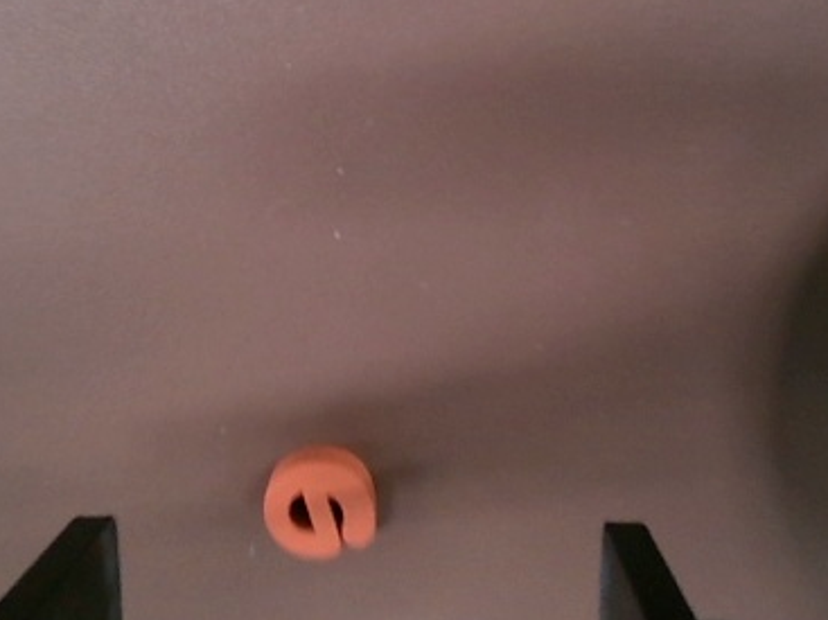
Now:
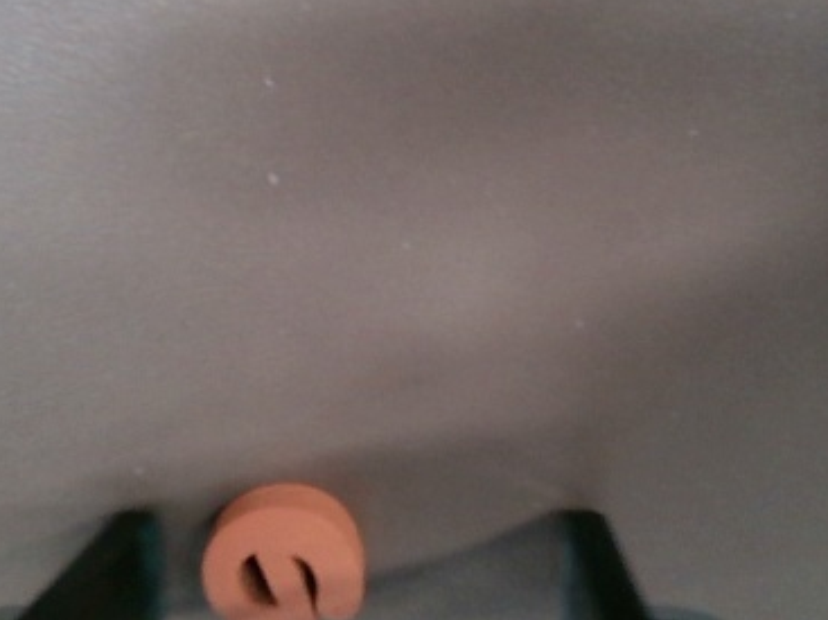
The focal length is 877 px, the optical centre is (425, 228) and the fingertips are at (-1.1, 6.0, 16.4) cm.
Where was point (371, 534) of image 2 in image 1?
[383, 484]
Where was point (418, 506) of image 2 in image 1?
[419, 466]
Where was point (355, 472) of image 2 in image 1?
[375, 439]
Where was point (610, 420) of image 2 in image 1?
[556, 412]
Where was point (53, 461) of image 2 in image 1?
[162, 419]
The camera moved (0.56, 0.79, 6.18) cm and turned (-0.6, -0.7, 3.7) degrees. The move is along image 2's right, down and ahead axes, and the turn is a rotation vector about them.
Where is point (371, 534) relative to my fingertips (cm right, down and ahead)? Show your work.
In image 1: (383, 484)
Lens distortion: small
Without the rotation = (383, 484) rotated by (0.6, 0.7, -3.7) degrees = (410, 476)
Shift in y = 476 − 534 = -58 px
Pixels from centre = 476 − 228 = 248 px
Depth = (focal length × move down − pixels from centre × move ahead) ÷ shift = (877 × 0.79 − 248 × 6.18) ÷ (-58) = (692.83 − 1532.64) ÷ (-58) = -839.81 ÷ (-58) = 14.5 cm
Right of the camera = (x − centre x) × depth ÷ focal length = (371 − 425) × 14.5 ÷ 877 = -0.9 cm
Down from the camera = (y − centre y) × depth ÷ focal length = (534 − 228) × 14.5 ÷ 877 = 5.1 cm
Offset = (right, down, depth) − fingertips = (-0.9, 5.1, 14.5) − (-1.1, 6.0, 16.4) = (0.2, -0.9, -1.9) cm
Between the fingers? maybe
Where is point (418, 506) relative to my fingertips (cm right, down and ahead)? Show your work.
In image 1: (419, 466)
Lens distortion: small
Without the rotation = (419, 466) rotated by (0.6, 0.7, -3.7) degrees = (445, 456)
Shift in y = 456 − 506 = -50 px
Pixels from centre = 456 − 228 = 228 px
Depth = (focal length × move down − pixels from centre × move ahead) ÷ shift = (877 × 0.79 − 228 × 6.18) ÷ (-50) = (692.83 − 1409.04) ÷ (-50) = -716.21 ÷ (-50) = 14.3 cm
Right of the camera = (x − centre x) × depth ÷ focal length = (418 − 425) × 14.3 ÷ 877 = -0.1 cm
Down from the camera = (y − centre y) × depth ÷ focal length = (506 − 228) × 14.3 ÷ 877 = 4.5 cm
Offset = (right, down, depth) − fingertips = (-0.1, 4.5, 14.3) − (-1.1, 6.0, 16.4) = (1.0, -1.5, -2.1) cm
Between the fingers? maybe
